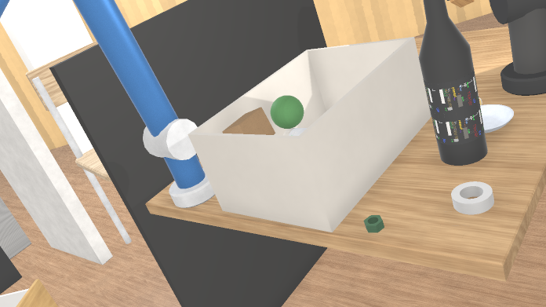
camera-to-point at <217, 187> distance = 36.1 inches
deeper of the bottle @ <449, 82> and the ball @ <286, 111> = The ball
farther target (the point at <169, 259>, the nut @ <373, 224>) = The point at <169, 259>
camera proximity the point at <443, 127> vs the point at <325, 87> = The point at <443, 127>
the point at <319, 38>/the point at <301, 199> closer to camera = The point at <301, 199>
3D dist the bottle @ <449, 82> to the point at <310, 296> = 38.7 inches
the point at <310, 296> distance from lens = 61.0 inches
